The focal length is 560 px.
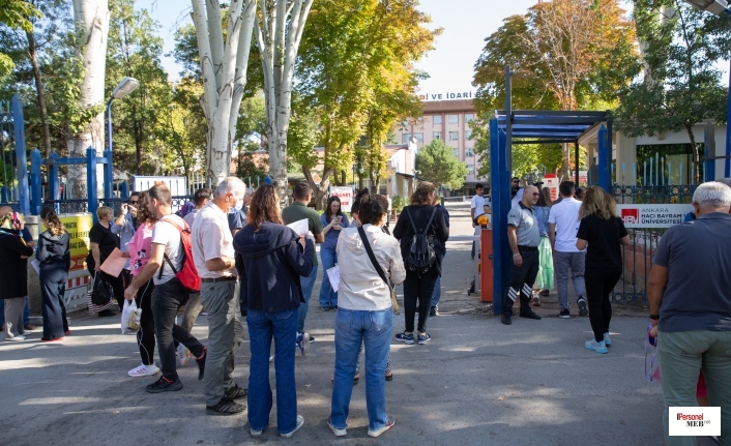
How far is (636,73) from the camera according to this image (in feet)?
40.6

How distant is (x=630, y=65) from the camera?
12.4 metres

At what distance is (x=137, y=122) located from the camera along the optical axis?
27.0m

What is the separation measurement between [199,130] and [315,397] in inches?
1113

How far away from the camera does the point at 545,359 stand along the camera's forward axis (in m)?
5.76

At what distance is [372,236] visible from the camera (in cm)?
421

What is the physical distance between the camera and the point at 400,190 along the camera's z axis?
48.5 metres

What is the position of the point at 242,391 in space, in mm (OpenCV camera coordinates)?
(-1081, 1488, 4969)

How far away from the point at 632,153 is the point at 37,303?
18323 mm

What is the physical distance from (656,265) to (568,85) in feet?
61.0

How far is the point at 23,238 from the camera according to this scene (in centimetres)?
721

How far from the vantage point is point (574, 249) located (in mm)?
7133

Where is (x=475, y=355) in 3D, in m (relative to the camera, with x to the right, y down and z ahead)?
(1.17, 1.40, 5.96)

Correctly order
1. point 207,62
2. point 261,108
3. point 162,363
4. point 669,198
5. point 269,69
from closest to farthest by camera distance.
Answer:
point 162,363
point 669,198
point 207,62
point 269,69
point 261,108

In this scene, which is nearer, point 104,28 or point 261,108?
point 104,28

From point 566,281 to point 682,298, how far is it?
433cm

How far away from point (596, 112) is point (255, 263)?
5.68 meters

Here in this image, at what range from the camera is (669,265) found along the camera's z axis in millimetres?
3340

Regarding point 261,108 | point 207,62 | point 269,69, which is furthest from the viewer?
point 261,108

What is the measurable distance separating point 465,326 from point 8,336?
19.1 ft

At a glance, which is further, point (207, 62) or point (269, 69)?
point (269, 69)

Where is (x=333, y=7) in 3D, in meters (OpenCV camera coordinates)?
(-1.33, -9.09, 23.78)

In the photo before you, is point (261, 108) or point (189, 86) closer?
point (189, 86)
